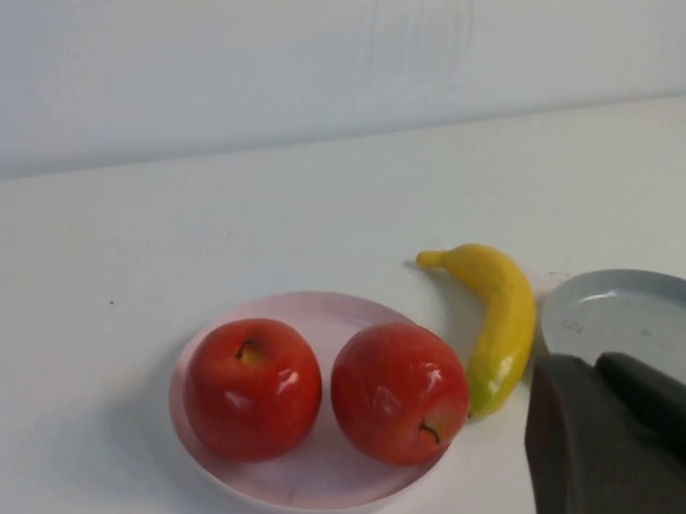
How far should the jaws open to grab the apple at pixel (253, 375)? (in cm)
7.6 centimetres
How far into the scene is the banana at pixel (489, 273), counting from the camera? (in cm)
About 50.8 centimetres.
